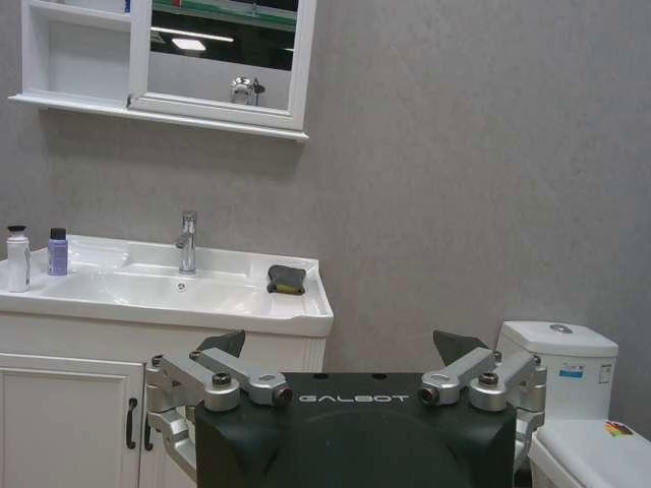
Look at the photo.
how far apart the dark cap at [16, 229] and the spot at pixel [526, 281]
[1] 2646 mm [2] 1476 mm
[2]
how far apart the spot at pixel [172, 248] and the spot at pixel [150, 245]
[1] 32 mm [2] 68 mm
[2]
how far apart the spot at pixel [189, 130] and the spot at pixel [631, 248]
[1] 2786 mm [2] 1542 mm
[2]
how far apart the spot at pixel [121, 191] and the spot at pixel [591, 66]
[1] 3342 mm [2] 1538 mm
[2]
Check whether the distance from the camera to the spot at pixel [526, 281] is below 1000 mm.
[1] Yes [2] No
[2]
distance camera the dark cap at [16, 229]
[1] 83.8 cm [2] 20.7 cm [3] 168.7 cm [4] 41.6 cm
[1]
